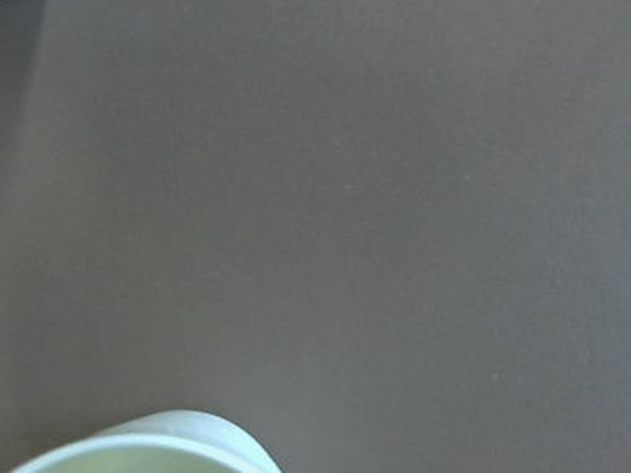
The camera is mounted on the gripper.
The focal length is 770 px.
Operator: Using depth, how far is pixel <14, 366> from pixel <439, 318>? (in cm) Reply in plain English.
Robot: It's about 12.0 cm.
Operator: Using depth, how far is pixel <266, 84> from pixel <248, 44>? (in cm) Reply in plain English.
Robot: It's about 1.3 cm.
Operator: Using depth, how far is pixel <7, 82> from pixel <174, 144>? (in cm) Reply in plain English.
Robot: It's about 5.2 cm.
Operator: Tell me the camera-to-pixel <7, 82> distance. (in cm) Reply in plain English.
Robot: 21.7 cm, roughly.
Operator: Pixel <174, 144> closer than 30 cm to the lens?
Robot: Yes.
